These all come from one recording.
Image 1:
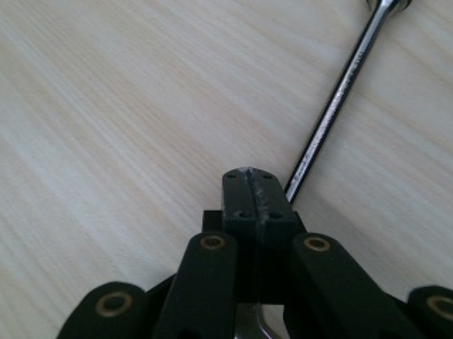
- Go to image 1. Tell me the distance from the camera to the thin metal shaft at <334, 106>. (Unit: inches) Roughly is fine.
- About 5 inches.
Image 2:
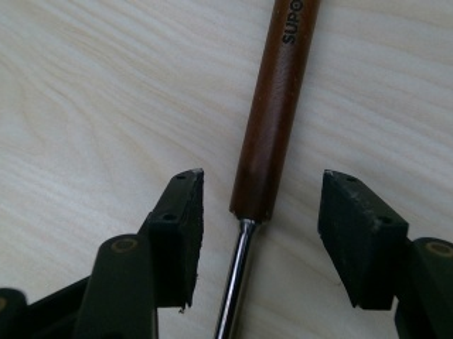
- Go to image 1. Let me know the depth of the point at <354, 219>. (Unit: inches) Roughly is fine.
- About 5 inches.
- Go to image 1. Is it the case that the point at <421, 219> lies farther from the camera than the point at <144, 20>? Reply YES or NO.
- NO.
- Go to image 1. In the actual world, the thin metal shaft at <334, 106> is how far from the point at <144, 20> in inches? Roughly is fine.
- About 4 inches.
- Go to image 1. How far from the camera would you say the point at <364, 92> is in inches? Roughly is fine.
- About 5 inches.
